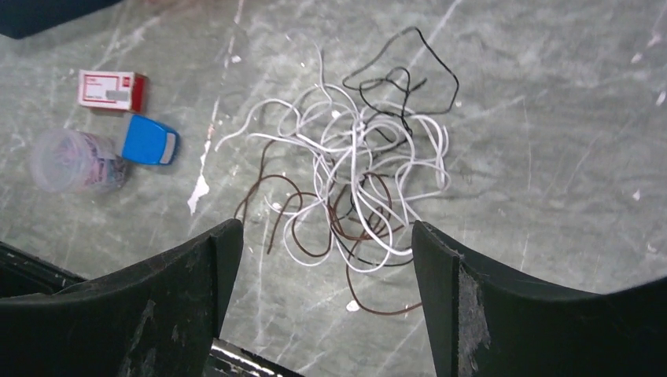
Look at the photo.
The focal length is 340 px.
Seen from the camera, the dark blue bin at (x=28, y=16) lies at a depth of 356 millimetres.
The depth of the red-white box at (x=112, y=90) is 334 millimetres.
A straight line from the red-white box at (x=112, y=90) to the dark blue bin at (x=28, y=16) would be 134 millimetres long.
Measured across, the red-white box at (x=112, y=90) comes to 36 millimetres.
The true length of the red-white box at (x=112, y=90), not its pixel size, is 71 millimetres.
